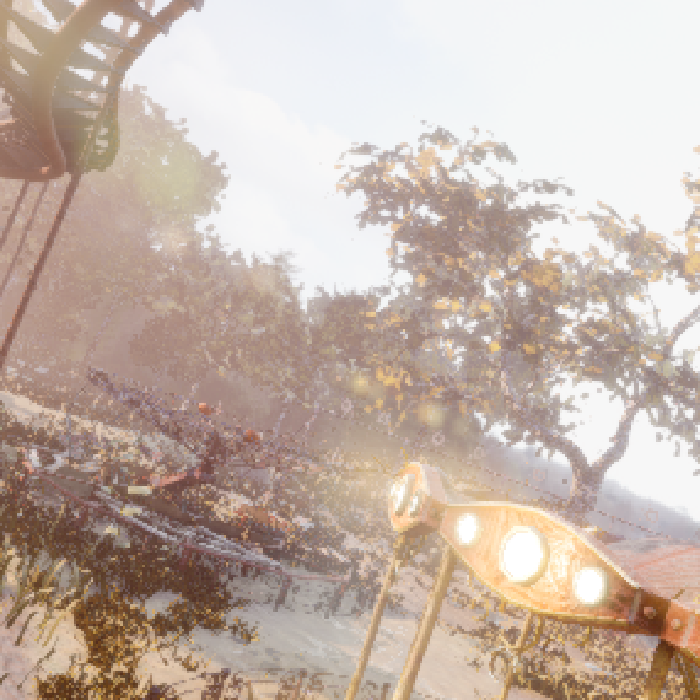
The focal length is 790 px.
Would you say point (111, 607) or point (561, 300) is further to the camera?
point (561, 300)

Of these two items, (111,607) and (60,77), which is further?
(111,607)

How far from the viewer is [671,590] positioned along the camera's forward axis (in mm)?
6716

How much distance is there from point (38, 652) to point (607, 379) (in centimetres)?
4774

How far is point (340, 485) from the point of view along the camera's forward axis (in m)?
60.1

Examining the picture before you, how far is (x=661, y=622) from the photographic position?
4.80 metres

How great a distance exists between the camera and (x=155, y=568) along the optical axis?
65.0 ft

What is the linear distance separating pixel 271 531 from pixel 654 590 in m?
19.3

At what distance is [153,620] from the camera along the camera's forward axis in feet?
53.2

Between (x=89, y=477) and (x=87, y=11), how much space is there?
2082 centimetres

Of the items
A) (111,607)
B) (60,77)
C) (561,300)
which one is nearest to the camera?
(60,77)

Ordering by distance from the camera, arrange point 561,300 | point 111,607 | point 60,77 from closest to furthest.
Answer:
point 60,77 → point 111,607 → point 561,300

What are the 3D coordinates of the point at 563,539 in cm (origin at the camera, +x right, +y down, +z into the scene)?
(142, 127, 536)

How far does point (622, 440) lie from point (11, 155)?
4933 centimetres

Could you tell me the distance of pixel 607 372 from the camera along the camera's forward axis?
5426 cm

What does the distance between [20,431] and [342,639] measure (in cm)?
1636

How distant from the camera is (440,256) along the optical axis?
56096 mm

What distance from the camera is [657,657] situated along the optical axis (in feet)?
16.1

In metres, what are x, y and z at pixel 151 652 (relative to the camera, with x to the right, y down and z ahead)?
(-3.84, 5.79, 14.99)

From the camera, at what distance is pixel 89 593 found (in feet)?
59.2

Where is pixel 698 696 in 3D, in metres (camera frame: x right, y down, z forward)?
(3.27, 3.26, 7.60)

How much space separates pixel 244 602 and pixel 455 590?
1919 centimetres
